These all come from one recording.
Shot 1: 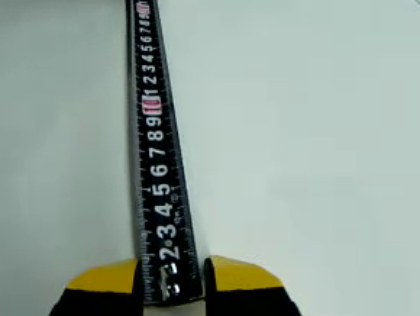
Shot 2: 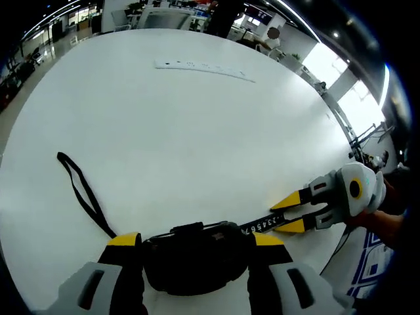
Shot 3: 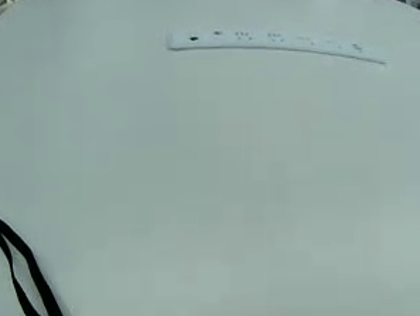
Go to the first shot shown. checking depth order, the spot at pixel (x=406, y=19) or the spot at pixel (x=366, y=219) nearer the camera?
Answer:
the spot at pixel (x=366, y=219)
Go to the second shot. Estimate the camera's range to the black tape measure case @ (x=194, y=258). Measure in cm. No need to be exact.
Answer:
7 cm
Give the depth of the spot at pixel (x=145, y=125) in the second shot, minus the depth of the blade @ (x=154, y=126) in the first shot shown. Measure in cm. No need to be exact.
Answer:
3 cm
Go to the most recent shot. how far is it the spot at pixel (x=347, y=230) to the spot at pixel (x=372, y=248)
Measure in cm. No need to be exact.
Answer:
2 cm
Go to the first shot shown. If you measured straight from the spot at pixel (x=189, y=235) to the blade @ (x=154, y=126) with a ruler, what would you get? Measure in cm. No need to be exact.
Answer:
6 cm
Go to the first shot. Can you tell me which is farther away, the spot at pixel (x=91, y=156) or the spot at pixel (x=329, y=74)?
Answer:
the spot at pixel (x=329, y=74)
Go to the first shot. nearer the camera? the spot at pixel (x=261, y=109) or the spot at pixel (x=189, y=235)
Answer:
the spot at pixel (x=189, y=235)
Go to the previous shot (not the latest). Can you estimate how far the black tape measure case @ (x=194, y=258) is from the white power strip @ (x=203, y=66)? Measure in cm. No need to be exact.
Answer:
39 cm
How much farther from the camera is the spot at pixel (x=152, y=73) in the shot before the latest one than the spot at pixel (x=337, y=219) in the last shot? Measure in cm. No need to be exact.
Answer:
5 cm
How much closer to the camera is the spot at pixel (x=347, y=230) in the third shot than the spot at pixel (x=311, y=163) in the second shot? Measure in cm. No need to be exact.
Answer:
8 cm
